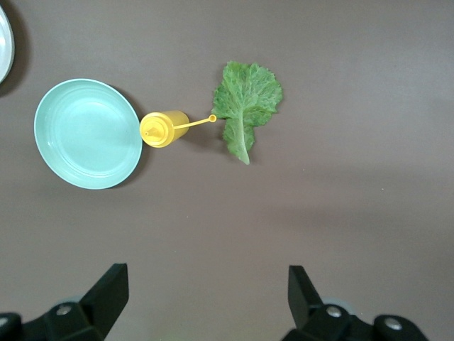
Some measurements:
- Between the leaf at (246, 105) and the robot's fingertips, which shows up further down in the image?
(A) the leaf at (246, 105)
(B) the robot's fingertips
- (B) the robot's fingertips
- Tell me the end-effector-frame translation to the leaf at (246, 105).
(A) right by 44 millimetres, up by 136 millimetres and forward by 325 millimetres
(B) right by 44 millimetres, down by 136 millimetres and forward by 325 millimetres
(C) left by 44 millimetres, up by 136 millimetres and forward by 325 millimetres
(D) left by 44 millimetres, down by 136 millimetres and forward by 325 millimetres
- (A) right by 44 millimetres, up by 136 millimetres and forward by 325 millimetres
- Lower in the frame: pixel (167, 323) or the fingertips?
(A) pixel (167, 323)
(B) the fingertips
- (A) pixel (167, 323)
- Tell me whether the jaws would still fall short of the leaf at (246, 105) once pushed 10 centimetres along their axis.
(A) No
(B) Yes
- (B) Yes
